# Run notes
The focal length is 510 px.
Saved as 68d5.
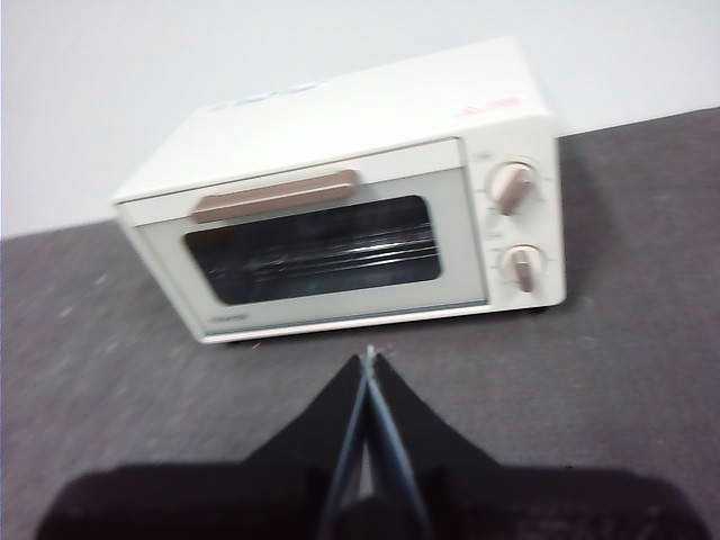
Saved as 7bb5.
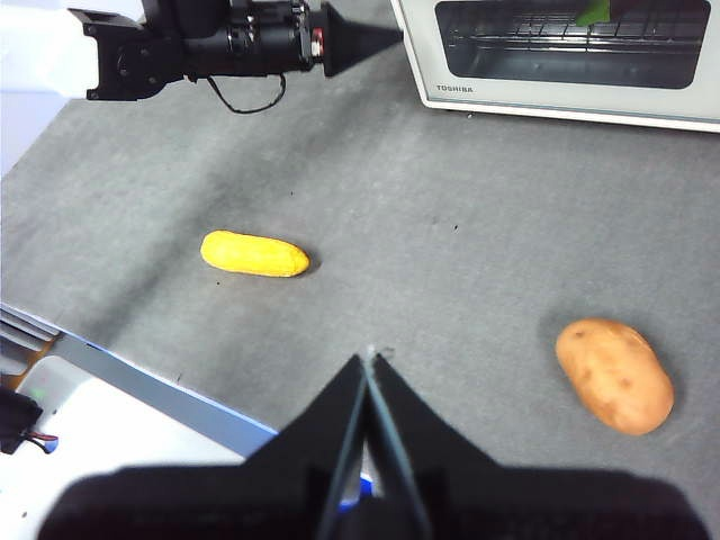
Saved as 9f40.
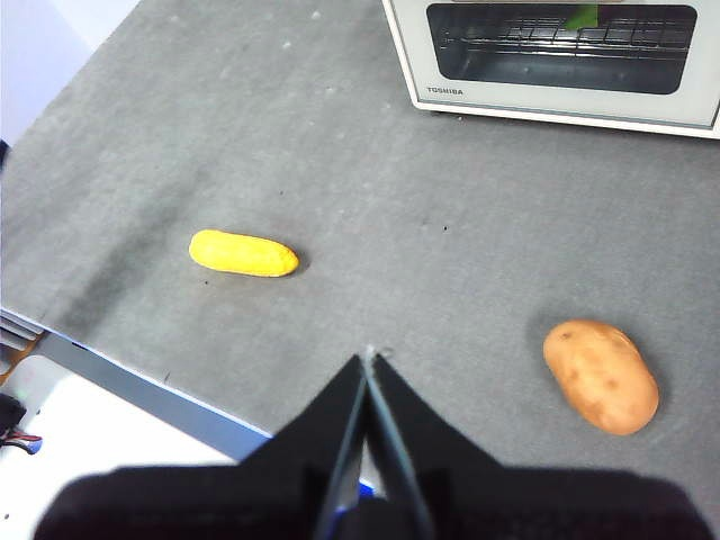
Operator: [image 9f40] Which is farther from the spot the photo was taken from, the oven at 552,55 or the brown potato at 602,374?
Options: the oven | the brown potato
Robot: the oven
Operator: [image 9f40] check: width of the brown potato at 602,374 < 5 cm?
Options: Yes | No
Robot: No
